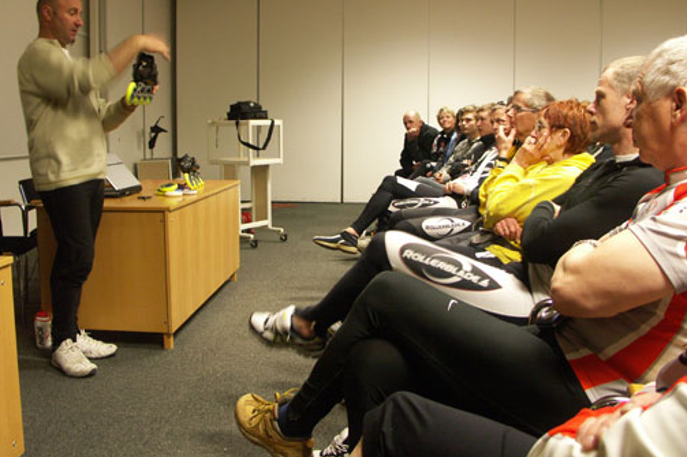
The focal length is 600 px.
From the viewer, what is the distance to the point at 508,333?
3.80 ft

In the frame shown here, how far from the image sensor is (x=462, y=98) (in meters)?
7.53

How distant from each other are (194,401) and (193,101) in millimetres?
6146

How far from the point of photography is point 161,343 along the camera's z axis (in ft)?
8.63

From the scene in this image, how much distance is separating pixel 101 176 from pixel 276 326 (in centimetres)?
105

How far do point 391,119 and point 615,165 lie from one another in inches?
238

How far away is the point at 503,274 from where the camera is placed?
1666 mm

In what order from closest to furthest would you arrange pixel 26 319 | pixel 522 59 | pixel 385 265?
1. pixel 385 265
2. pixel 26 319
3. pixel 522 59

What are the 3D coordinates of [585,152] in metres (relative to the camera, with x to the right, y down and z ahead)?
(0.89, -0.28, 2.23)

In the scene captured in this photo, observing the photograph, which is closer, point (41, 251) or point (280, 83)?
point (41, 251)

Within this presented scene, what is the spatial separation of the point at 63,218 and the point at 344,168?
560cm

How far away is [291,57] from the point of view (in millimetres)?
7495

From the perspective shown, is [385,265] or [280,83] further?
[280,83]

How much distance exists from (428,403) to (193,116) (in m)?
7.25

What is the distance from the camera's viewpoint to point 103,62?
7.09ft

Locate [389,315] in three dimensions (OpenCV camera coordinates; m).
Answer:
(0.10, 0.18, 1.25)

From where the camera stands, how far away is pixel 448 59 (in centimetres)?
747

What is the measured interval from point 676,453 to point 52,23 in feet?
7.90

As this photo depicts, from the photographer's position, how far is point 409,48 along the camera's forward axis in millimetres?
7457

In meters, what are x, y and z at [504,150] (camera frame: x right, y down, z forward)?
(0.74, -0.36, 2.80)

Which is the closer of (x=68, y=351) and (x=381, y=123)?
(x=68, y=351)

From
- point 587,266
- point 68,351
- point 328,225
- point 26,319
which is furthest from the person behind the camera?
point 328,225

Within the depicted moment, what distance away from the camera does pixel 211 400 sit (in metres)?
2.10
